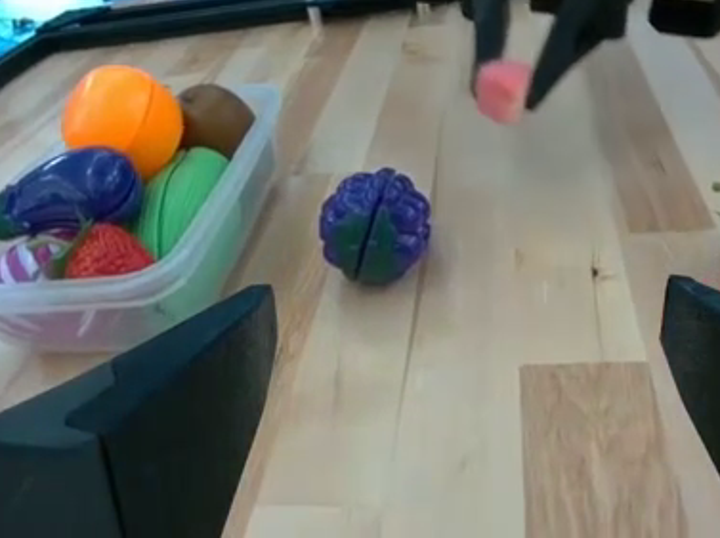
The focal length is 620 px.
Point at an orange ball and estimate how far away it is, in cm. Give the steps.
Pixel: (123, 109)
Endpoints: (71, 95), (179, 139)
Size in pixels = √((179 - 71)² + (139 - 95)²) = 117 px
Physical size ≈ 5.1 cm
Depth = focal length · physical size / size in pixels = 620 · 5.1 / 117 = 27.0 cm
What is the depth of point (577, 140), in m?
0.358
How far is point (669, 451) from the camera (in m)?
0.196
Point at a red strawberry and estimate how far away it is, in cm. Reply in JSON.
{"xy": [105, 252], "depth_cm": 23.8}
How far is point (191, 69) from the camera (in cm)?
56.1
